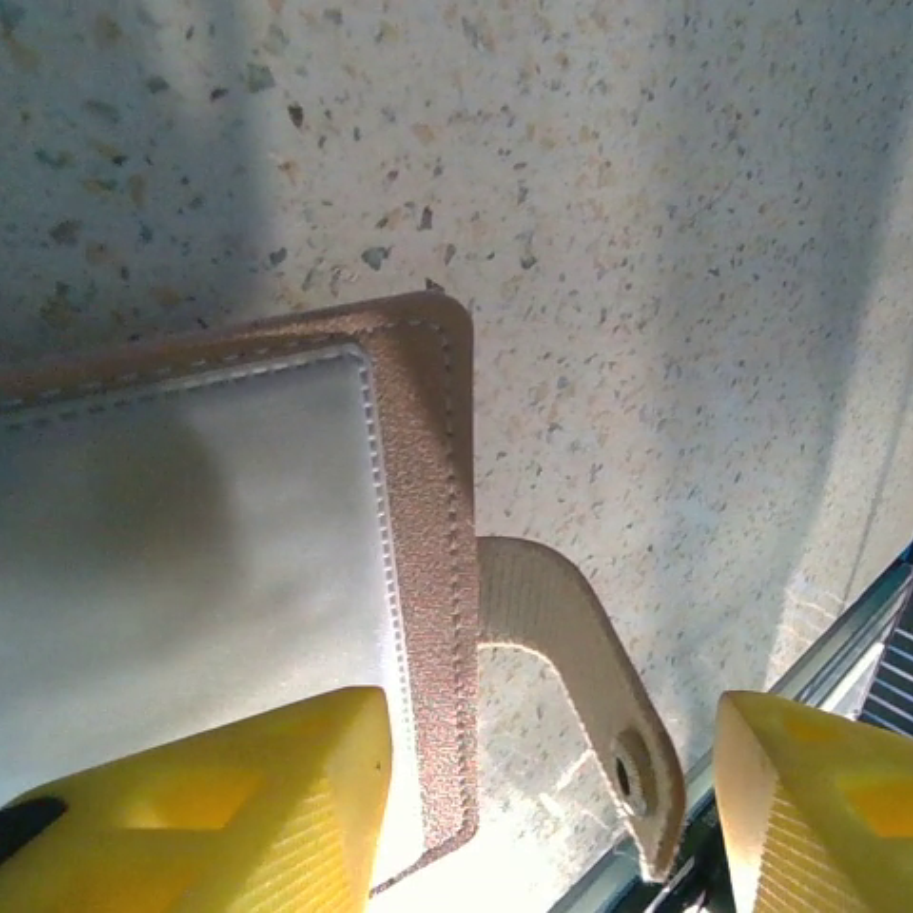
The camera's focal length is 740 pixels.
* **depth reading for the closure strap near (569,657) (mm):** 109
